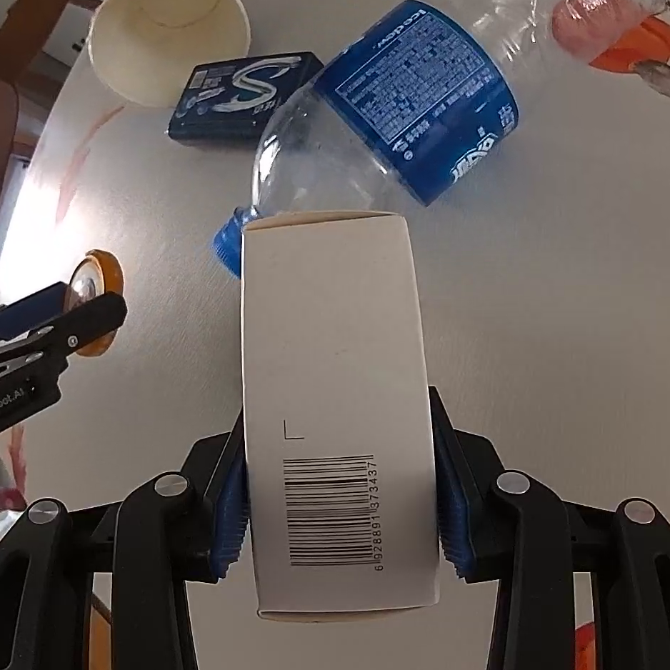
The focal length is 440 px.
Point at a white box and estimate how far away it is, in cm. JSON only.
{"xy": [337, 413], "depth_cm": 9.2}
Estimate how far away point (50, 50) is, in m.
1.320
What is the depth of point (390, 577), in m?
0.081
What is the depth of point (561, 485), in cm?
13.4
